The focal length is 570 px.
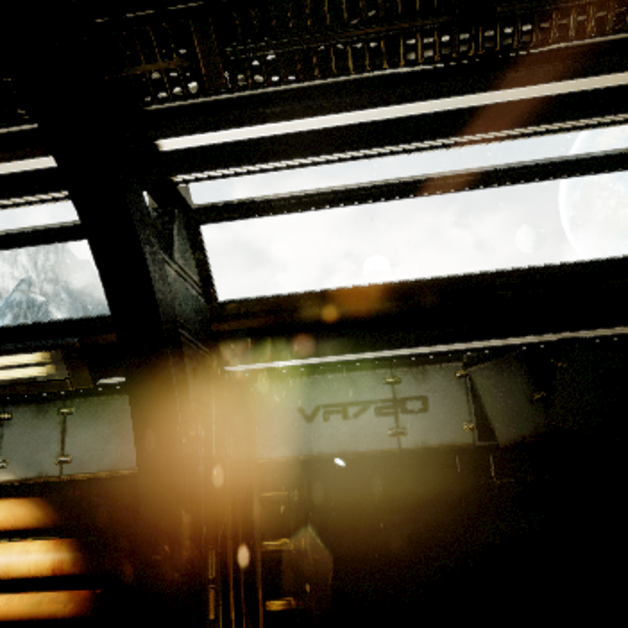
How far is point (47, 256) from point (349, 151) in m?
55.5

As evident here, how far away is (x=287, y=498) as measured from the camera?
4.03 metres

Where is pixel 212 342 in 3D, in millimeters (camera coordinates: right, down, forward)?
(-741, 215, 4158)

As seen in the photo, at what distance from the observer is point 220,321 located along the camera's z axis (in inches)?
164

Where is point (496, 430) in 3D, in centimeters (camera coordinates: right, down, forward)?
(127, 81, 395)

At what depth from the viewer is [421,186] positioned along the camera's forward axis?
364 cm

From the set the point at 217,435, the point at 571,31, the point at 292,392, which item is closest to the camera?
the point at 571,31

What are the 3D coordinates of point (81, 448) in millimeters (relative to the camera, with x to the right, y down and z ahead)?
(-1777, 1032, 4360)

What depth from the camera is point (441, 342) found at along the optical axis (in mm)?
4134

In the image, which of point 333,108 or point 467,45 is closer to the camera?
point 467,45

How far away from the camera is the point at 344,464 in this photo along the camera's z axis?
14.0 ft

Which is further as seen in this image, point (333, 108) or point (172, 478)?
point (172, 478)

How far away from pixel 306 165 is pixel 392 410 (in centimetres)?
184

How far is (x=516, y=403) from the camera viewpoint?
3986 millimetres

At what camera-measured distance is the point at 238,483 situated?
12.8 feet

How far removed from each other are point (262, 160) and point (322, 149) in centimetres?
35

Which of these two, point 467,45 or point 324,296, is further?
point 324,296

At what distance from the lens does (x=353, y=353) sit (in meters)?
4.21

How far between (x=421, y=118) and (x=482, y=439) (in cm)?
232

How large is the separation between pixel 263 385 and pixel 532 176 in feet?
7.70

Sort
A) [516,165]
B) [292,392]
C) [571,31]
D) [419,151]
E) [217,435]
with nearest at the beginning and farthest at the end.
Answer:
[571,31], [419,151], [516,165], [217,435], [292,392]

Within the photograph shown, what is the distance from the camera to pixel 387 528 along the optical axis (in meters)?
3.83

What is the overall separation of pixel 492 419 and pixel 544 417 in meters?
0.35
